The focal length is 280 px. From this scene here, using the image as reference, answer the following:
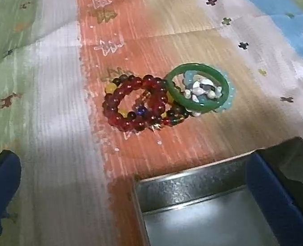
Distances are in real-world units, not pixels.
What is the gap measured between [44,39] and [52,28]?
4.2cm

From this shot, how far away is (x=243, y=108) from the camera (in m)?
0.310

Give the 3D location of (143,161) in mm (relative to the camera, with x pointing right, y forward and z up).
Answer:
(-7, 266, -38)

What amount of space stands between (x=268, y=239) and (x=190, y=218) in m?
0.075

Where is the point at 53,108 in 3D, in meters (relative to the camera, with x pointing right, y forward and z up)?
(-0.112, 0.302, 0.014)

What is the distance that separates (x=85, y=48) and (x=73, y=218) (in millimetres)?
239

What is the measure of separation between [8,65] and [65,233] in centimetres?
23.7

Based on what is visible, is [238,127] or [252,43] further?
[252,43]

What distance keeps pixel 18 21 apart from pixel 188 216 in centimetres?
40.1

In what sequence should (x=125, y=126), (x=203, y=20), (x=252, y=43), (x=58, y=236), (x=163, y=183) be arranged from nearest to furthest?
1. (x=163, y=183)
2. (x=58, y=236)
3. (x=125, y=126)
4. (x=252, y=43)
5. (x=203, y=20)

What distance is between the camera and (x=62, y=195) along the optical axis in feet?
0.782

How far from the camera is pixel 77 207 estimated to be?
23.3cm

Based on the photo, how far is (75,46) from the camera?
36.9 cm

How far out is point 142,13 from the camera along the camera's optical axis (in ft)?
1.376

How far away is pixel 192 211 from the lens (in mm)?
234

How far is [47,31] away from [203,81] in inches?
9.57

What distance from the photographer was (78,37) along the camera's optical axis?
1.230 feet

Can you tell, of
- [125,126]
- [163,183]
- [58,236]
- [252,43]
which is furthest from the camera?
[252,43]

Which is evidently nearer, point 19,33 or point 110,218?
point 110,218

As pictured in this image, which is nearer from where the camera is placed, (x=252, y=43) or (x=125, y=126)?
(x=125, y=126)

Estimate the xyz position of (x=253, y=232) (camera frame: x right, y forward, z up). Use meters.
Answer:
(0.090, 0.222, -0.100)

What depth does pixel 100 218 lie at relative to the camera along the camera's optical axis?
0.229 m

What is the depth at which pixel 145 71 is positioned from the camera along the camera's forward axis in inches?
13.50
